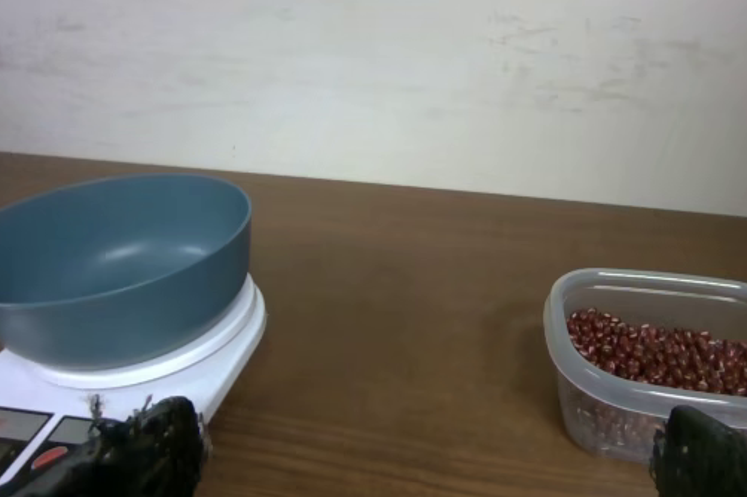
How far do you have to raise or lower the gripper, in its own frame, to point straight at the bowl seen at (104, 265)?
Down 8.8 cm
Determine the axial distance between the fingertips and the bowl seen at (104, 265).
24.6 cm
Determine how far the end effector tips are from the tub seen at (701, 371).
26.1 cm
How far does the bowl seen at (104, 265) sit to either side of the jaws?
Left 24.7 cm
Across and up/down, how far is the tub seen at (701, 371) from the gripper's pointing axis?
Right 16.2 cm and down 11.9 cm
